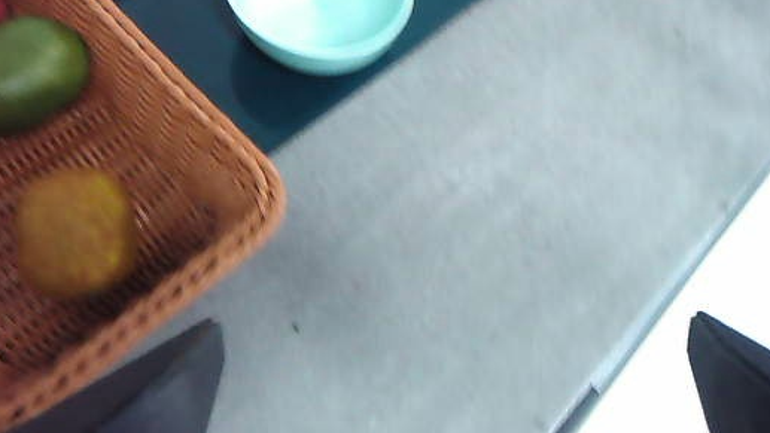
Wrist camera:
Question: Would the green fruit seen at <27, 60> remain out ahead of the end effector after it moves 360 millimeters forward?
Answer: No

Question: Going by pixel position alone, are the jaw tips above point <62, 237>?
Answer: No

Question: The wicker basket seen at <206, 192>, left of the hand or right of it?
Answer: Left

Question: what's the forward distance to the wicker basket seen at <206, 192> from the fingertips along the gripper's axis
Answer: 26.5 centimeters

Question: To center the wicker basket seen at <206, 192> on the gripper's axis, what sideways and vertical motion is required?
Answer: Left by 15.0 centimeters, then down by 8.1 centimeters

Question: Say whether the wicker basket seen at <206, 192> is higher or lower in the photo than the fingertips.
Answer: Higher

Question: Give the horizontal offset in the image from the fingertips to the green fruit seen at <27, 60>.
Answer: Left by 23.6 centimeters

